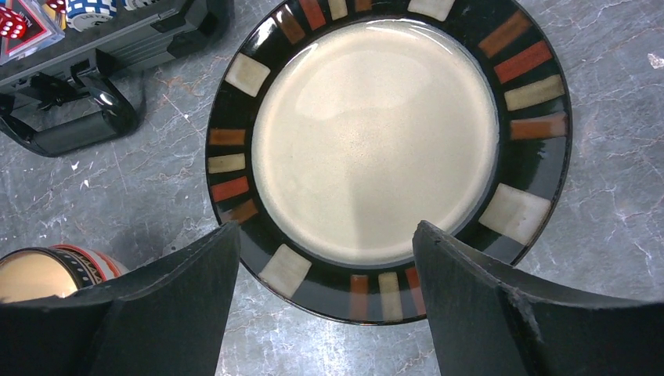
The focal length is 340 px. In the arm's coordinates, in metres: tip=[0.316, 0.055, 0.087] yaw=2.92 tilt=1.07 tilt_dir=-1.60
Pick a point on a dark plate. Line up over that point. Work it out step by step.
Dark plate: pixel (355, 294)
Going straight down, the gripper lands at: (365, 231)
Gap right in the picture ~ -0.004 m
Gap up in the picture ~ -0.037 m
Picture right, in the arm's axes = (cos(yaw), sin(yaw)) = (cos(2.92), sin(2.92)) = (-0.976, 0.220)
Picture up, in the arm's axes = (-sin(yaw), cos(yaw)) = (-0.220, -0.976)
Move = gap right * picture right + gap up * picture up = -0.004 * (-0.976, 0.220) + (-0.037) * (-0.220, -0.976) = (0.012, 0.035) m
New position = tip + move = (0.316, 0.055) + (0.012, 0.035) = (0.328, 0.090) m
Distance to move = sqrt(0.012**2 + 0.035**2) = 0.037 m
Already lined up (within 0.02 m)? 0.037 >= 0.02, so no
